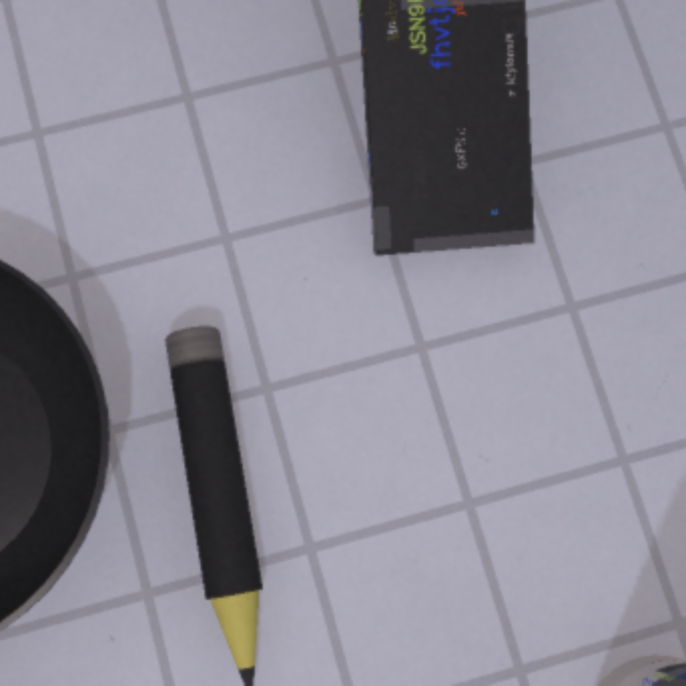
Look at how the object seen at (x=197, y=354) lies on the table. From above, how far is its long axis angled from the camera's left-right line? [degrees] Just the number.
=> 79
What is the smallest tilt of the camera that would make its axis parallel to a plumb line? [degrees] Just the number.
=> 12
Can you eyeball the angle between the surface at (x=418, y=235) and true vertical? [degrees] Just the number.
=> 69
